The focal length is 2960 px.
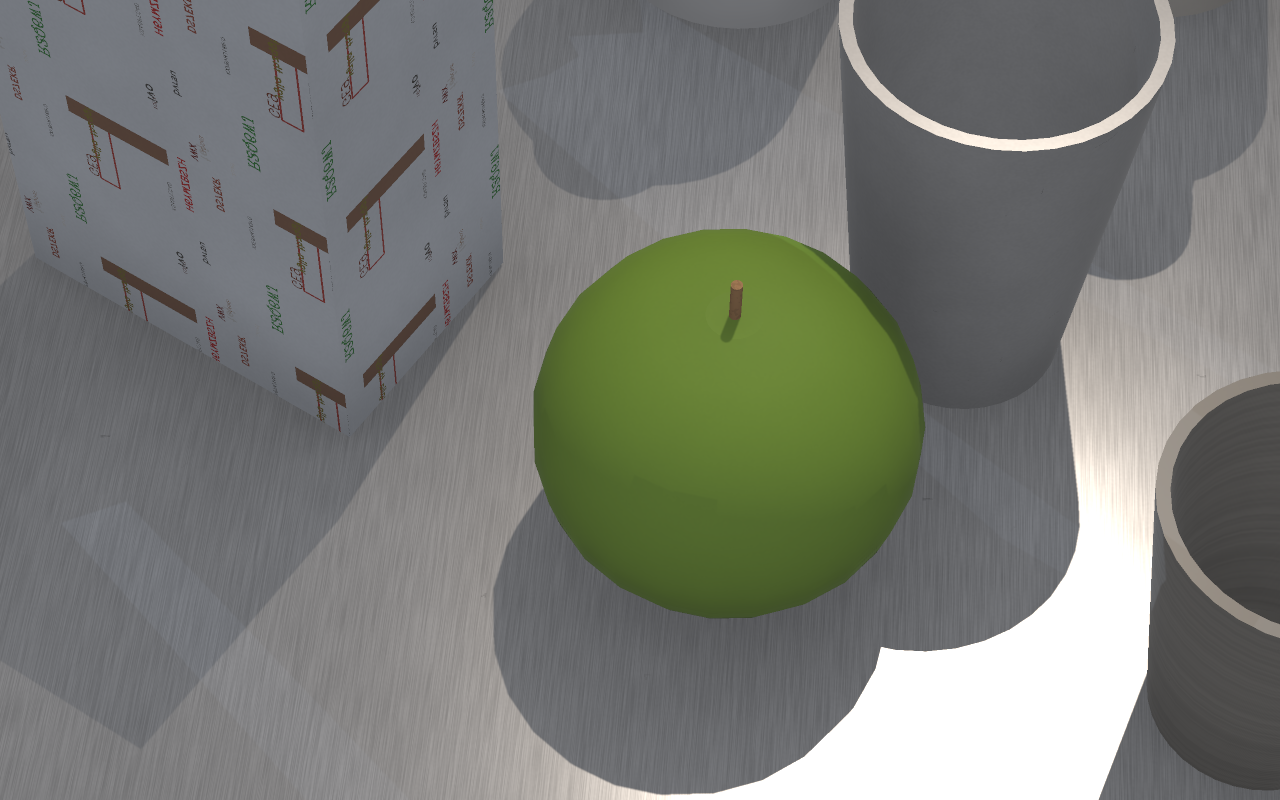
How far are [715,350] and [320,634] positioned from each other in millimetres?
117

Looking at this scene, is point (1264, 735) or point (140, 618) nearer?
point (1264, 735)

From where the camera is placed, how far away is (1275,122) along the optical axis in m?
0.742

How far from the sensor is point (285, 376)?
26.73 inches

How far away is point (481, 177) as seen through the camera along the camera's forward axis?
0.677 m

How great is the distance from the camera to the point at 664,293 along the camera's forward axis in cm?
61.3

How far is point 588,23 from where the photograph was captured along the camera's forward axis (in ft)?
2.487

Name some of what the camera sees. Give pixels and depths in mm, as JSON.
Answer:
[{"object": "cup", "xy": [982, 205], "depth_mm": 616}]

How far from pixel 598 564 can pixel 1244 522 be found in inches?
5.45

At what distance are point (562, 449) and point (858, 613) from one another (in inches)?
3.35

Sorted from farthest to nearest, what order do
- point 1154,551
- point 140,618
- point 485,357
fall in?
point 485,357 > point 140,618 > point 1154,551

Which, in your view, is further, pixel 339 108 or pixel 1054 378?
pixel 1054 378

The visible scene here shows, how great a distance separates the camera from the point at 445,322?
2.292 feet

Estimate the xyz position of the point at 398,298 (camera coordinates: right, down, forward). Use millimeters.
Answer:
(-55, -23, 669)

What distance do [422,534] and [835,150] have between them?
15.0 cm

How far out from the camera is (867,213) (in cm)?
64.5

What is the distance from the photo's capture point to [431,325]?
0.692 m

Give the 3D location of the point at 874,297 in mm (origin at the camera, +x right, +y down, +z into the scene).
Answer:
(50, -22, 632)
